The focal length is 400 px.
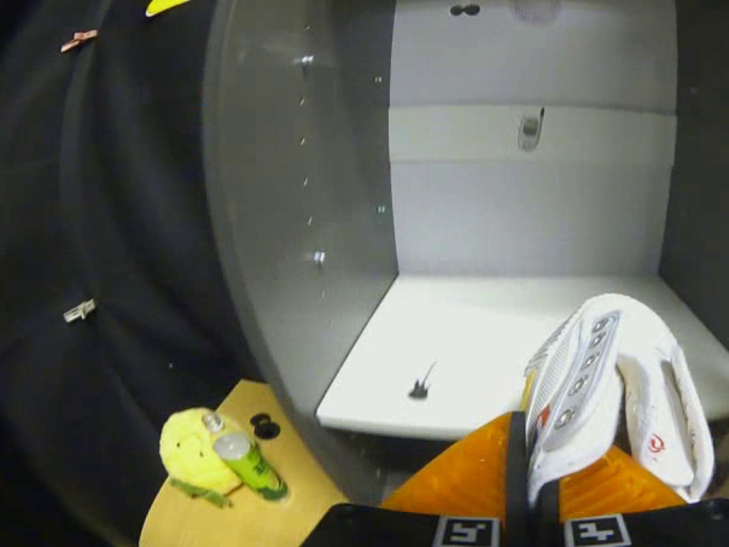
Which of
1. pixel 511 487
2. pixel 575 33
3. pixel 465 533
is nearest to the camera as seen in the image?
pixel 465 533

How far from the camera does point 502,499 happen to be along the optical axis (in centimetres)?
8.4

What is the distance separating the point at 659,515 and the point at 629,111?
0.447m

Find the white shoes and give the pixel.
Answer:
(618,389)

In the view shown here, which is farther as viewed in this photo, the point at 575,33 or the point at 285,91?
the point at 575,33

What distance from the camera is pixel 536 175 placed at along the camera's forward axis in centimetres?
40.4

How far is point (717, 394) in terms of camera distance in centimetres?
18.5

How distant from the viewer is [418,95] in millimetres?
412

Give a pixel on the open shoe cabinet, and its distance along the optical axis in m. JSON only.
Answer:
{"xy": [528, 99], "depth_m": 0.369}

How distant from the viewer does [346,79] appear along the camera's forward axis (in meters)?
0.318

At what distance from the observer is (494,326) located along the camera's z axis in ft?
1.157

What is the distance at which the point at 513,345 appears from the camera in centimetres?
31.5

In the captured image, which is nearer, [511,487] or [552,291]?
[511,487]

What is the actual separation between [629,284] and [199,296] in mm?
694

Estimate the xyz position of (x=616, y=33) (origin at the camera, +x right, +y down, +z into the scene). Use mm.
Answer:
(242, -309, 291)

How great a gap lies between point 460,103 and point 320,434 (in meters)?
0.397

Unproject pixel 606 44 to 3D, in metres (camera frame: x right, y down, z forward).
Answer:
(0.234, -0.294, 0.302)

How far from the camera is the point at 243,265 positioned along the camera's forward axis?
0.213m

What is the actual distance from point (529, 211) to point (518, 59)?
20.6 centimetres
